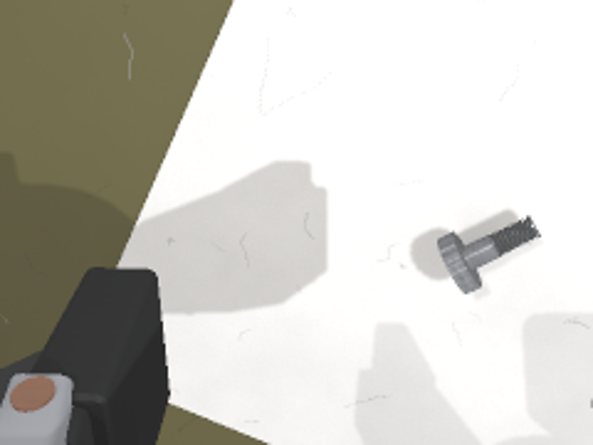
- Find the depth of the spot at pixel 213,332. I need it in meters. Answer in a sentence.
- Looking through the camera, the spot at pixel 213,332 is about 0.242 meters away.
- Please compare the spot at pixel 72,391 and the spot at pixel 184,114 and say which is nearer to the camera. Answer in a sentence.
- Comparing how far the spot at pixel 72,391 and the spot at pixel 184,114 are from the camera, the nearer is the spot at pixel 72,391.
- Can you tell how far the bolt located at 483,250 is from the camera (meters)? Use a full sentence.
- The distance from the camera to the bolt located at 483,250 comes out to 0.200 meters.
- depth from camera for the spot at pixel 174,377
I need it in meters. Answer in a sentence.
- The camera sees the spot at pixel 174,377 at a depth of 0.255 meters.
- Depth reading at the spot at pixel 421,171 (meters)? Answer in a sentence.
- The depth at the spot at pixel 421,171 is 0.202 meters.
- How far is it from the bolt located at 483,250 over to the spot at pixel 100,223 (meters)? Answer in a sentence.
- The spot at pixel 100,223 lies at a distance from the bolt located at 483,250 of about 0.126 meters.
